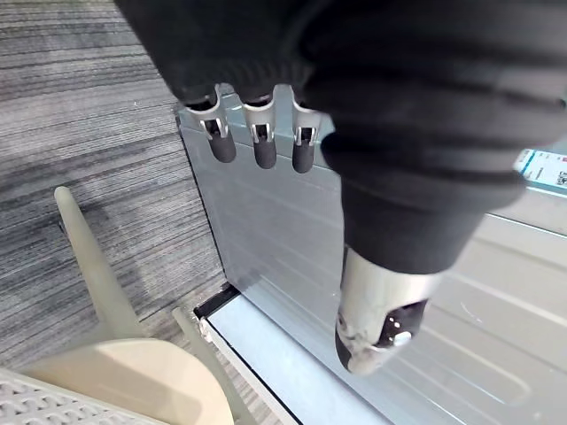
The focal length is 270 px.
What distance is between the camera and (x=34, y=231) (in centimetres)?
46.2

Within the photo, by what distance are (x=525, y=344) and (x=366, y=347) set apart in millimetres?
215

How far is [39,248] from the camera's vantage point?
47.4cm

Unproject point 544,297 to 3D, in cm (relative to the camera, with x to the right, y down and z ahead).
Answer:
(17.2, 5.3, 17.8)

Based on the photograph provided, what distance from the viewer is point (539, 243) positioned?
166 millimetres

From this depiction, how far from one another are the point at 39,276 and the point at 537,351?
27.85 inches

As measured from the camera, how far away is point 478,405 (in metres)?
0.262

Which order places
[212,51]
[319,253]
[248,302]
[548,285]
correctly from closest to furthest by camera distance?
[212,51] < [548,285] < [319,253] < [248,302]

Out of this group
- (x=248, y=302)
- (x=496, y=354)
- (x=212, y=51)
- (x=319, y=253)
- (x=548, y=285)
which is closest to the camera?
(x=212, y=51)

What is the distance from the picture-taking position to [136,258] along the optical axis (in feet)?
1.983

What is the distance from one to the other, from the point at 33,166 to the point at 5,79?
13.2 cm

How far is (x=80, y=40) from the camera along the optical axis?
0.432 meters

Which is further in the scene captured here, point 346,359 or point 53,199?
point 53,199

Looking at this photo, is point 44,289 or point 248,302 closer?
point 44,289

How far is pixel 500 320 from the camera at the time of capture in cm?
20.6

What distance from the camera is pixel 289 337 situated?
691 mm

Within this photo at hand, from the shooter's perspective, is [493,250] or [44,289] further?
[44,289]

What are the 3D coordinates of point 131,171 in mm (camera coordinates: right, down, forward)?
(-320, -97, 540)

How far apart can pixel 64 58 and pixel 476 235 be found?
0.614 metres

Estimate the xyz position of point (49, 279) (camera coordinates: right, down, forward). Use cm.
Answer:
(-45.2, 11.3, 49.8)

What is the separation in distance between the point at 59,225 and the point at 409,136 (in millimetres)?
622

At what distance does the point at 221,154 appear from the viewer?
0.600 ft

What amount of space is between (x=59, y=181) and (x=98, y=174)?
59mm
